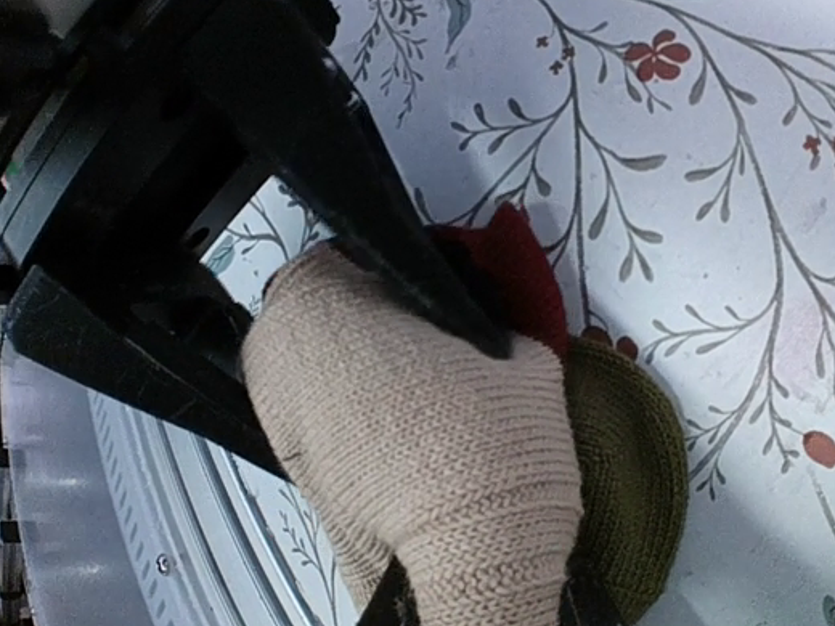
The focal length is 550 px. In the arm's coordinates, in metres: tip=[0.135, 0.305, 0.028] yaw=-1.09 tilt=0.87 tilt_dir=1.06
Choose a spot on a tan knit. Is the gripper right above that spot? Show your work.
Tan knit: at (429, 450)
Where the gripper would land: (491, 566)
Error right in the image ≈ 0.006 m, after correcting for the viewing angle (in raw pixels, the point is left of the landing spot)
Error up in the image ≈ 0.024 m
Image right, in the arm's axes = (cos(yaw), sin(yaw)) = (cos(-1.09), sin(-1.09)) = (0.462, -0.887)
Image up, in the arm's axes = (-sin(yaw), cos(yaw)) = (0.887, 0.462)
Move = error right * image right + error up * image up = 0.006 * (0.462, -0.887) + 0.024 * (0.887, 0.462) = (0.024, 0.006) m
Target = tip + move = (0.135, 0.305) + (0.024, 0.006) = (0.159, 0.311) m
Distance to move = sqrt(0.024^2 + 0.006^2) = 0.025 m
Lined up (within 0.02 m)? 0.025 >= 0.02, so no
